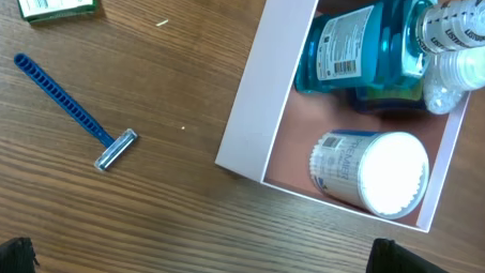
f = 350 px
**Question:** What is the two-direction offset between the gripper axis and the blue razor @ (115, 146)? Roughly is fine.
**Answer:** Left by 3 inches, down by 3 inches.

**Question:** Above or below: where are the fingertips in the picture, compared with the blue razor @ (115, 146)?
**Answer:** Below.

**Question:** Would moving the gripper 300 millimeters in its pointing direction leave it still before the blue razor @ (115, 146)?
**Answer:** No.

